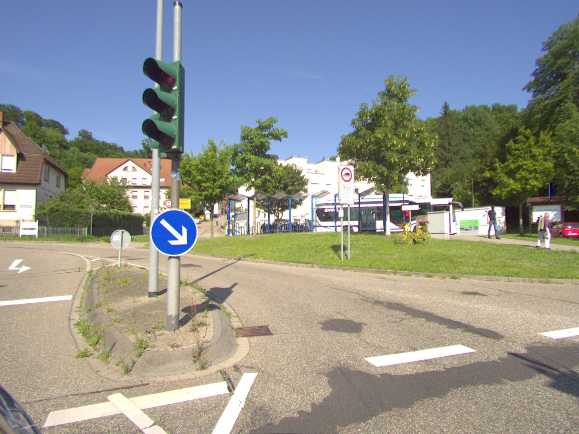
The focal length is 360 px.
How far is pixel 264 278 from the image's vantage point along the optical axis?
35.9 feet

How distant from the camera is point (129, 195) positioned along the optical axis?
69.4 meters

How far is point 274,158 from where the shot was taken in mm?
22897

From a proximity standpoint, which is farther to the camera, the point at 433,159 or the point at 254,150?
the point at 254,150

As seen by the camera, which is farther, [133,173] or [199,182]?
[133,173]

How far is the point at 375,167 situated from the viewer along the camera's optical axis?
17.8 m

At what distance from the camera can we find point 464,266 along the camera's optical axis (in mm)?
11898

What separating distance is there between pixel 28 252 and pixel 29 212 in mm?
16260

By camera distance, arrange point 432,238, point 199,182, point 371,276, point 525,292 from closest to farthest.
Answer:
point 525,292 → point 371,276 → point 432,238 → point 199,182

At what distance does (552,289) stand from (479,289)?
174 centimetres

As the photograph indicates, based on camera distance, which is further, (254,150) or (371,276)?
(254,150)

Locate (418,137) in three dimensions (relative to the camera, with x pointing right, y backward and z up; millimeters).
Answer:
(6608, -18601, 3963)

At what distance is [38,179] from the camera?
32.7 metres

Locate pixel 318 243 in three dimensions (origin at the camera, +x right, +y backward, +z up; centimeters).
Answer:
(150, -1846, -134)

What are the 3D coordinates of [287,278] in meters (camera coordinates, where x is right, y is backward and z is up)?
(-0.06, -10.89, -1.80)

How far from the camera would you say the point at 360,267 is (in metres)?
12.7

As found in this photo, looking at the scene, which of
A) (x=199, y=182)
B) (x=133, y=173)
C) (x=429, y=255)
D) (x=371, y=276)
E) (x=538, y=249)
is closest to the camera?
(x=371, y=276)

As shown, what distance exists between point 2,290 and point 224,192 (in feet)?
59.6

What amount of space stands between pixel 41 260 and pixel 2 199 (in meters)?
22.3

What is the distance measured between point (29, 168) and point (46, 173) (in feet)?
12.0

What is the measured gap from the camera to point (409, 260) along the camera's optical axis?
1338cm

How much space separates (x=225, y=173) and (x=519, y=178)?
62.1 ft

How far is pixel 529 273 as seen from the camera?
10661mm
